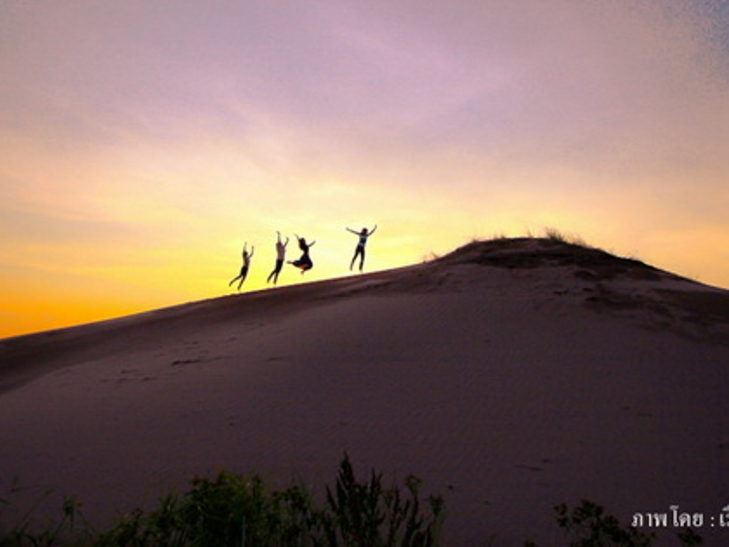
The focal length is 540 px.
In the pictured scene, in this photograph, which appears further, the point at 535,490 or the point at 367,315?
the point at 367,315

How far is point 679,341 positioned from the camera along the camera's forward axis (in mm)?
7700

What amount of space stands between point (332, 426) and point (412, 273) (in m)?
7.52

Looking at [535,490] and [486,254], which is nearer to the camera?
[535,490]

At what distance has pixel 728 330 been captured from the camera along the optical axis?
8211 mm

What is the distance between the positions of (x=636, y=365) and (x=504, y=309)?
2.78 metres

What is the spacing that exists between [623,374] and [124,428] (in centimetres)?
593

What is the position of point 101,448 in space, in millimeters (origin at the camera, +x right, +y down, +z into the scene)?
(-2712, 1802, 5757)

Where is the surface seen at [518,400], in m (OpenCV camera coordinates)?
(1.72, 1.40, 6.10)

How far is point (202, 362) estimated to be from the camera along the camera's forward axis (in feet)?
28.5

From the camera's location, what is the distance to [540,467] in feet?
15.5

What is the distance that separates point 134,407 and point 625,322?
724 cm

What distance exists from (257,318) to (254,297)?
315 centimetres

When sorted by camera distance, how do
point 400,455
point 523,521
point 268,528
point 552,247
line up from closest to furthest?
point 268,528 < point 523,521 < point 400,455 < point 552,247

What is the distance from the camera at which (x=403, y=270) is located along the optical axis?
1421cm

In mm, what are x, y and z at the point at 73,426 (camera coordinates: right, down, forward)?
(-3433, 1796, 6573)

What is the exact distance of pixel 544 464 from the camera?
4760 mm

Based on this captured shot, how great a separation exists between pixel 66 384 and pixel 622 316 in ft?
29.1

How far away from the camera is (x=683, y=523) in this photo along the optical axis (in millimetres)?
3907

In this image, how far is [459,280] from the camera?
11.4 metres

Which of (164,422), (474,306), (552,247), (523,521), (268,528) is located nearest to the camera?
(268,528)

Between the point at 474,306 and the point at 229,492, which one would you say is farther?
the point at 474,306

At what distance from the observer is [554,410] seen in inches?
228
